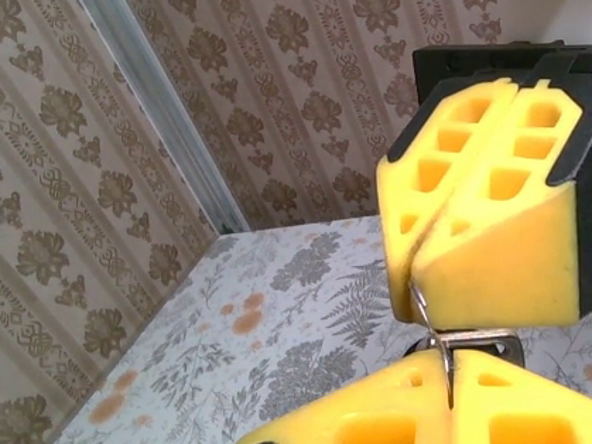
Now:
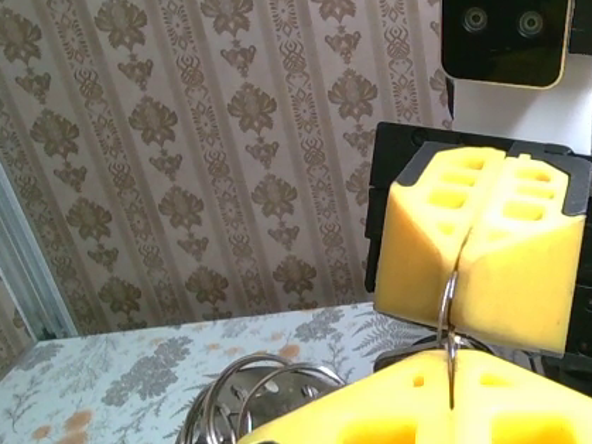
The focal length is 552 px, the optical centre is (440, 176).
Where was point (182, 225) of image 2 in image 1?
[324, 129]
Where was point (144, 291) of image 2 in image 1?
[299, 192]
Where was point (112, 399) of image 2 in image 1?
[278, 285]
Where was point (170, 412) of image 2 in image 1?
[325, 297]
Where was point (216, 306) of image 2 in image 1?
[361, 204]
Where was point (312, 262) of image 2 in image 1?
hidden
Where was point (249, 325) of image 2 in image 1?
hidden
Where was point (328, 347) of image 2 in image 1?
hidden
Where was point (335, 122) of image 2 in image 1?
[460, 13]
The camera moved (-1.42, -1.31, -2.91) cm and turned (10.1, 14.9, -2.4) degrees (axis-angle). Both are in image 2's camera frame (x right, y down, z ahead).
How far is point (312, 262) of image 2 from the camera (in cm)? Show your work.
In image 1: hidden, so can't triangulate
Estimated depth: about 85.5 cm
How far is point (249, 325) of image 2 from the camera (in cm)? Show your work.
In image 1: hidden, so can't triangulate
Estimated depth: about 78.7 cm
